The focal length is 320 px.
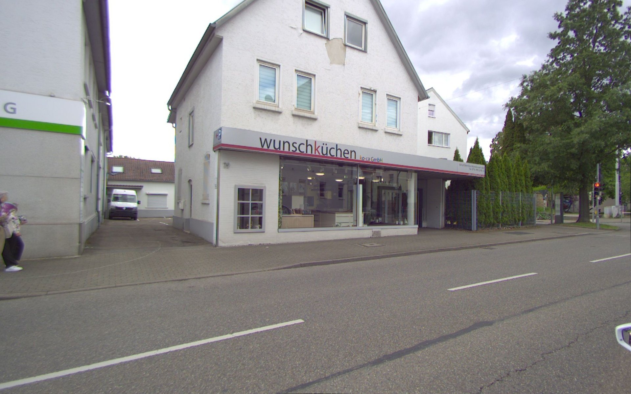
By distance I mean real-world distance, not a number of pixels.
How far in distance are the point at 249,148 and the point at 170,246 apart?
375cm

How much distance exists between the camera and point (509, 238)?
13790 millimetres

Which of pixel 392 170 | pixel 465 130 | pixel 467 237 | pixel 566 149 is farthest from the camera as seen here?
pixel 465 130

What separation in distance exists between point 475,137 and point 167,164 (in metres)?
32.9

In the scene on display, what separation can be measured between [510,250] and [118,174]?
35.1 metres

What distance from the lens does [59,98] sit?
802cm

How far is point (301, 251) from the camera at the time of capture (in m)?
9.58

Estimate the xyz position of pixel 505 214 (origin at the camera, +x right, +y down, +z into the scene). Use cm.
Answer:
(1122, 90, 1933)

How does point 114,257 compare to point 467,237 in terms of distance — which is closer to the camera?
point 114,257

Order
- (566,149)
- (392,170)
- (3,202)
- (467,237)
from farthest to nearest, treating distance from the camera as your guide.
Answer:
1. (566,149)
2. (392,170)
3. (467,237)
4. (3,202)

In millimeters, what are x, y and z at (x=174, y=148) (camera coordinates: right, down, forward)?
(-7721, -2617, 17457)

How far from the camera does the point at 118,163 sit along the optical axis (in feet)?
114

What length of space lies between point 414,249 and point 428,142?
104 ft

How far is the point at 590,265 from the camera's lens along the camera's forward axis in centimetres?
797

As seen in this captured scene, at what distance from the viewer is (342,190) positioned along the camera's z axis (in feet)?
62.8

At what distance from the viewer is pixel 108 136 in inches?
1037

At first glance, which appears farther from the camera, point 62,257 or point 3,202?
point 62,257

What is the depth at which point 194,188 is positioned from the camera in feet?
43.1

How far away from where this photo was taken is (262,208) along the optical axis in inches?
430

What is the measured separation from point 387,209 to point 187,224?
43.2ft

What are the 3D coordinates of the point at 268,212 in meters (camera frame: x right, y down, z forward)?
(-1.70, 0.42, 11.08)

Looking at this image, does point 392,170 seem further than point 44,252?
Yes

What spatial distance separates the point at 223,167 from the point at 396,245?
6.24 meters
